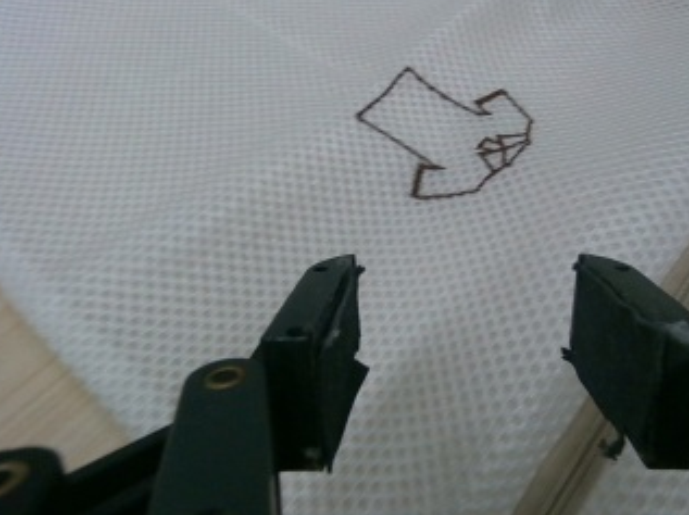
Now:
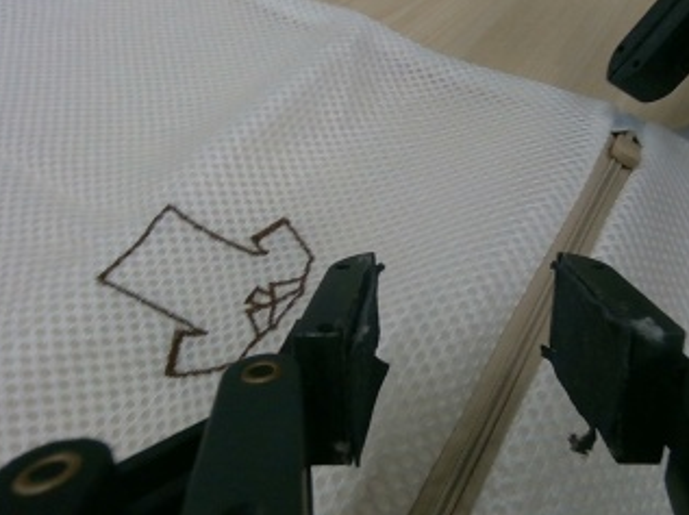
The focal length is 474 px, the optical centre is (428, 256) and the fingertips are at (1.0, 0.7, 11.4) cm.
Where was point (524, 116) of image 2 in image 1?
out of view
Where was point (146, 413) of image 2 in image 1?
[397, 222]
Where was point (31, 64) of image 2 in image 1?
out of view
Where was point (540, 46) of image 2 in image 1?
out of view
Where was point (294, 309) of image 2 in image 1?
[525, 152]
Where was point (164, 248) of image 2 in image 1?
[404, 101]
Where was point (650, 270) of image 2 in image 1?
out of view
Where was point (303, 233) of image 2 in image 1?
[520, 102]
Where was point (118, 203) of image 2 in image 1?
[363, 63]
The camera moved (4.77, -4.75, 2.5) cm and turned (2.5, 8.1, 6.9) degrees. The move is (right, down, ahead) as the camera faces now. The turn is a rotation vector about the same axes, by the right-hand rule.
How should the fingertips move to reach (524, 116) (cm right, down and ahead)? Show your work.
Match in image 1: out of view, so can't triangulate
Depth ≈ 21.0 cm
Right of the camera = (x - centre x) × depth / focal length = (524 - 428) × 21.0 / 474 = 4.3 cm
Down from the camera = (y - centre y) × depth / focal length = (116 - 256) × 21.0 / 474 = -6.2 cm
From the fingertips = (right, down, depth) - fingertips = (4.3, -6.2, 21.0) - (1.0, 0.7, 11.4) = (3.3, -6.9, 9.6) cm
Is that point where the fingertips would close? no
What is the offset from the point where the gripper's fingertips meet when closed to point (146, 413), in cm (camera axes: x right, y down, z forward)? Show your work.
Match in image 1: (397, 222)
Lens distortion: small
Corrected for the turn = (397, 222) rotated by (-2.5, -8.1, -6.9) degrees = (326, 250)
Parallax in x = 326 - 146 = 180 px
Pixels from centre = 326 - 428 = -102 px
Depth = (focal length × move right - pixels from centre × move ahead) / parallax = (474 × 4.77 - (-102) × 2.5) / 180 = (2260.98 - (-255)) / 180 = 2515.98 / 180 = 14.0 cm
Right of the camera = (x - centre x) × depth / focal length = (146 - 428) × 14.0 / 474 = -8.3 cm
Down from the camera = (y - centre y) × depth / focal length = (413 - 256) × 14.0 / 474 = 4.6 cm
From the fingertips = (right, down, depth) - fingertips = (-8.3, 4.6, 14.0) - (1.0, 0.7, 11.4) = (-9.3, 3.9, 2.6) cm
Is that point where the fingertips would close? no
